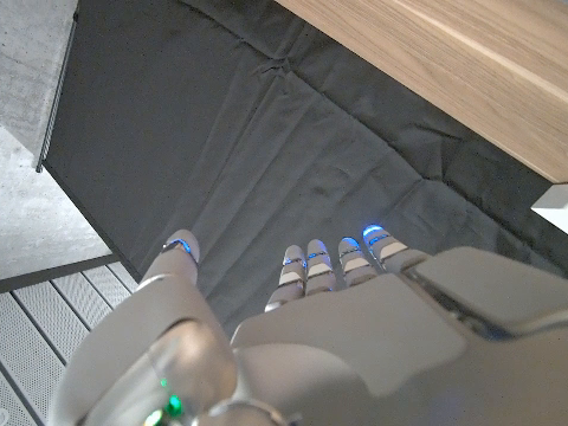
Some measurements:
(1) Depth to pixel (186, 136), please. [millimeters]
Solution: It's about 751 millimeters away.
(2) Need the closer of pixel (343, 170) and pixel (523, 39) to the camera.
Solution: Should be pixel (523, 39).
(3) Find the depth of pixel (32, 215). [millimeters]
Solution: Looks like 1110 millimeters.
